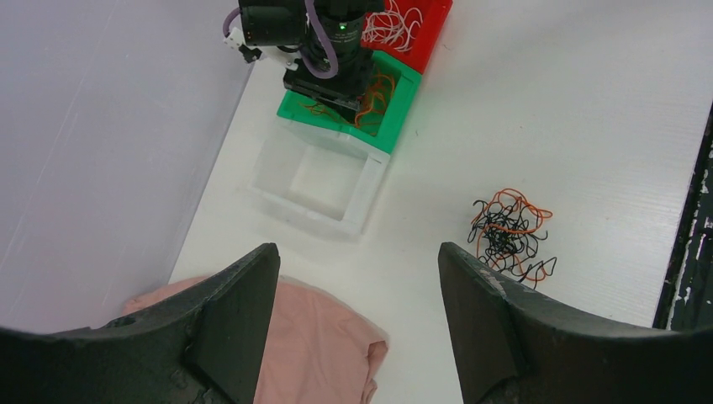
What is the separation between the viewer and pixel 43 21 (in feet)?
1.56

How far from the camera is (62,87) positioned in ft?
1.66

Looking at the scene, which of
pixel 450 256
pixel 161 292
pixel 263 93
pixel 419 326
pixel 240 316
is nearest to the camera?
pixel 240 316

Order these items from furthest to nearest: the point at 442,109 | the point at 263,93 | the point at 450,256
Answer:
the point at 263,93, the point at 442,109, the point at 450,256

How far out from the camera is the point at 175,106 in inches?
25.24

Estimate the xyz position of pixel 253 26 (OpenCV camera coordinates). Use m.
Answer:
(-0.099, -0.162, 0.330)

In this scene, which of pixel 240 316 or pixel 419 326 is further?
pixel 419 326

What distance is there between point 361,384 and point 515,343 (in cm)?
41.8

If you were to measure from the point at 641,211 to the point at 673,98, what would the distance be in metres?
0.13

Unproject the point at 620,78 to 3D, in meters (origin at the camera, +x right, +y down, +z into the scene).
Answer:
(0.295, -0.143, 0.412)

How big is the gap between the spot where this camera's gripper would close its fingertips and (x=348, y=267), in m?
0.37

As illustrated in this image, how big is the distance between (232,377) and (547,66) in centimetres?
49.8

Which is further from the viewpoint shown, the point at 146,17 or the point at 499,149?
the point at 146,17

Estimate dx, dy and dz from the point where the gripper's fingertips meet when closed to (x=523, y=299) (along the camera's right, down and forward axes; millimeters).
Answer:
(40, 4, -63)

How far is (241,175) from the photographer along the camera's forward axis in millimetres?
662

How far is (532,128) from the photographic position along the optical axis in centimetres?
44.4

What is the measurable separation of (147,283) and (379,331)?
18.56 inches

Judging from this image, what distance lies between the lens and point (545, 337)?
0.06 meters

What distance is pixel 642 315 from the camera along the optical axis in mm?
353

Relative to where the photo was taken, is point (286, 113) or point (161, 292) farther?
point (161, 292)

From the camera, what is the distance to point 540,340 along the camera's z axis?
2.53 inches

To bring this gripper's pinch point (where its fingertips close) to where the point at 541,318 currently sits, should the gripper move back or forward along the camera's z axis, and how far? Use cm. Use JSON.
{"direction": "back", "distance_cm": 7.8}

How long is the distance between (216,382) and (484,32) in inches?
21.51

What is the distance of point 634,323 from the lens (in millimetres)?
355

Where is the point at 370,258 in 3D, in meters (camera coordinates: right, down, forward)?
(0.011, 0.076, 0.502)

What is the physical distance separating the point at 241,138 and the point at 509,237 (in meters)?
0.51

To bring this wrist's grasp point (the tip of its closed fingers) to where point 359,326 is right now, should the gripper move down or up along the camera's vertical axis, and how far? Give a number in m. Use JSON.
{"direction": "down", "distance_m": 0.138}
